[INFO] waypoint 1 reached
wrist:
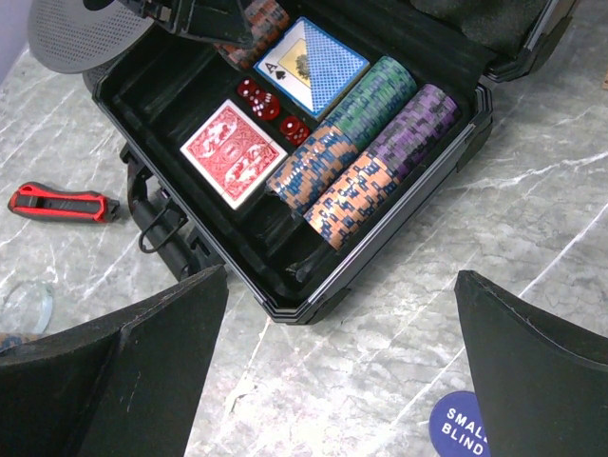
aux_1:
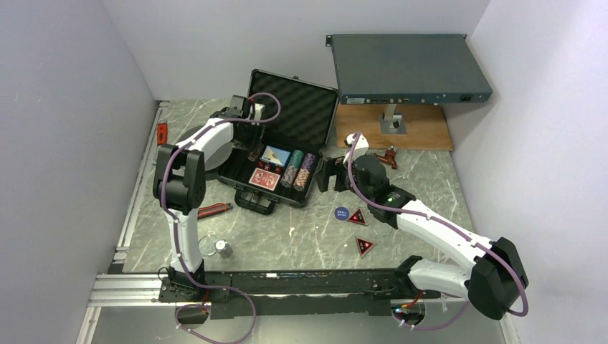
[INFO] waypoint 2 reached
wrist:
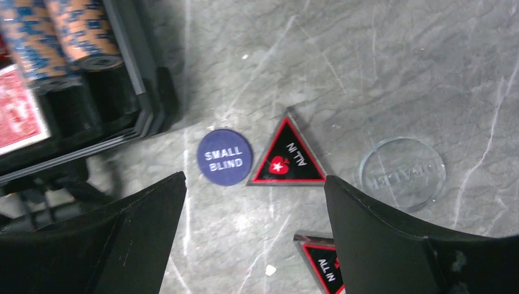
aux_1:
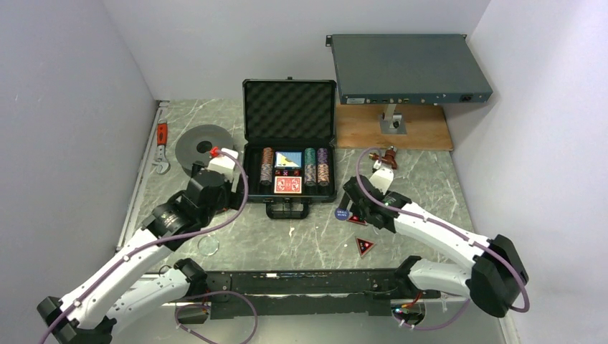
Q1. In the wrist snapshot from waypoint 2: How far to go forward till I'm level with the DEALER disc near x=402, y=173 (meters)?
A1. Around 0.031 m.

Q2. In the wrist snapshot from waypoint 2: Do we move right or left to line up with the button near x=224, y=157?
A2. Left.

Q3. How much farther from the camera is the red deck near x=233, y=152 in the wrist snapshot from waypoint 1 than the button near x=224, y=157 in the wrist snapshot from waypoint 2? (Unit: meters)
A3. 0.138 m.

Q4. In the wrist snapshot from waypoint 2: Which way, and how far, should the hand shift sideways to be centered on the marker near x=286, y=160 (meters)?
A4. 0.023 m to the right.

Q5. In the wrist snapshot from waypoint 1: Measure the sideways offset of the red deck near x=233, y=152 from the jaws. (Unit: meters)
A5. 0.101 m to the left.

